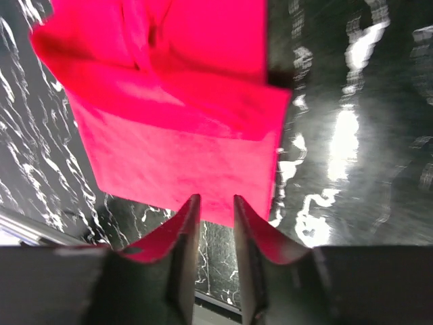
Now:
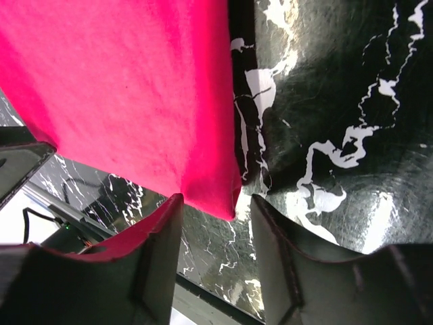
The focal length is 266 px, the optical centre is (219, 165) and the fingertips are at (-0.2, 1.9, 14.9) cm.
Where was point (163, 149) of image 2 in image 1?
[223, 195]
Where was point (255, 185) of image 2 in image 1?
[274, 215]
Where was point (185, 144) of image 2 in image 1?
[241, 193]
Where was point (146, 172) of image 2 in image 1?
[205, 209]
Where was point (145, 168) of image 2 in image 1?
[204, 206]
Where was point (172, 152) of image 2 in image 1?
[230, 197]
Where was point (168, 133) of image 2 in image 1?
[230, 187]
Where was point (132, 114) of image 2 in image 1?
[205, 175]
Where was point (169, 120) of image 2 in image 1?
[233, 181]
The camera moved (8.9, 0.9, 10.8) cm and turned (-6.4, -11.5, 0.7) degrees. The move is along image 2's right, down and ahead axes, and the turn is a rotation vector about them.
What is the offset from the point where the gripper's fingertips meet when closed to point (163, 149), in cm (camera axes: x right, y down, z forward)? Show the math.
Match in image 1: (223, 195)
Lens distortion: small
Corrected for the turn = (223, 195) rotated by (6.4, 11.5, -0.7) degrees = (277, 165)
Shift in x = 277 - 163 = 114 px
Pixels from centre = 277 - 219 = 58 px
Depth = (focal length * move right - pixels from centre * move ahead) / shift = (266 * 8.9 - 58 * 10.8) / 114 = (2367.4 - 626.4) / 114 = 1741 / 114 = 15.3 cm
Right of the camera = (x - centre x) * depth / focal length = (163 - 219) * 15.3 / 266 = -3.2 cm
Down from the camera = (y - centre y) * depth / focal length = (149 - 165) * 15.3 / 266 = -0.9 cm
Offset = (right, down, depth) - fingertips = (-3.2, -0.9, 15.3) - (-0.2, 1.9, 14.9) = (-3.0, -2.8, 0.4) cm
Between the fingers? no
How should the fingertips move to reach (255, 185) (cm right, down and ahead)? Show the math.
Match in image 1: (274, 215)
Lens distortion: small
Corrected for the turn = (274, 215) rotated by (6.4, 11.5, -0.7) degrees = (332, 186)
Shift in x = 332 - 255 = 77 px
Pixels from centre = 332 - 219 = 113 px
Depth = (focal length * move right - pixels from centre * move ahead) / shift = (266 * 8.9 - 113 * 10.8) / 77 = (2367.4 - 1220.4) / 77 = 1147 / 77 = 14.9 cm
Right of the camera = (x - centre x) * depth / focal length = (255 - 219) * 14.9 / 266 = 2.0 cm
Down from the camera = (y - centre y) * depth / focal length = (185 - 165) * 14.9 / 266 = 1.1 cm
Offset = (right, down, depth) - fingertips = (2.0, 1.1, 14.9) - (-0.2, 1.9, 14.9) = (2.2, -0.8, 0.0) cm
Between the fingers? maybe
